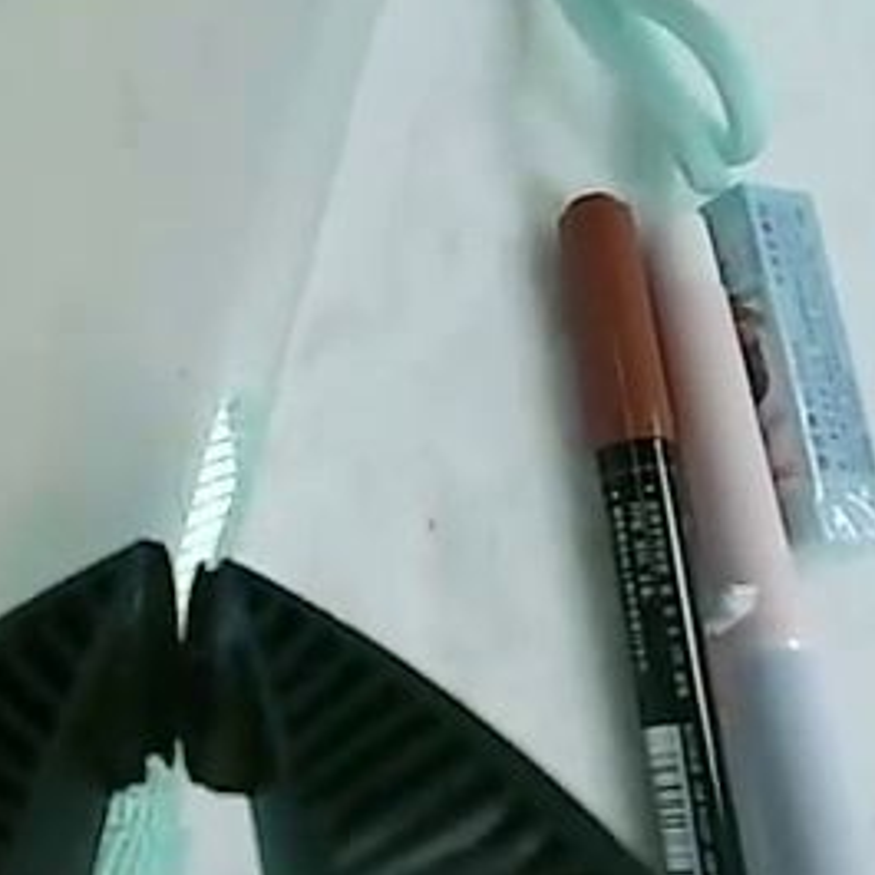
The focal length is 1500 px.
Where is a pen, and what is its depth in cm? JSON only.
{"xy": [797, 807], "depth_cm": 21.8}
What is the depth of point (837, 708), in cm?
23.2
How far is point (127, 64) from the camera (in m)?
0.227
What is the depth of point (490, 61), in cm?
25.7
